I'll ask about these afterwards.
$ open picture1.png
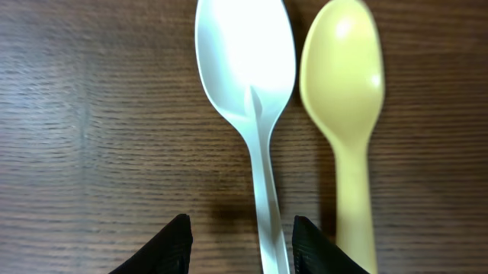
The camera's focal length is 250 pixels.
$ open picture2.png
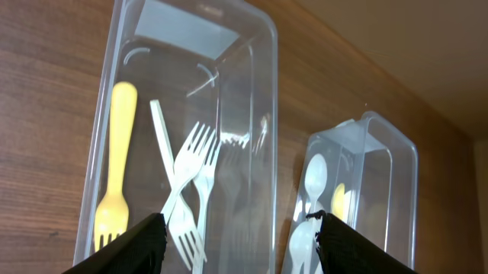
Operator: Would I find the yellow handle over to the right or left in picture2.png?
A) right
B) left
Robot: B)
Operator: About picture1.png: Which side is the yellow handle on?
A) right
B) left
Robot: A)
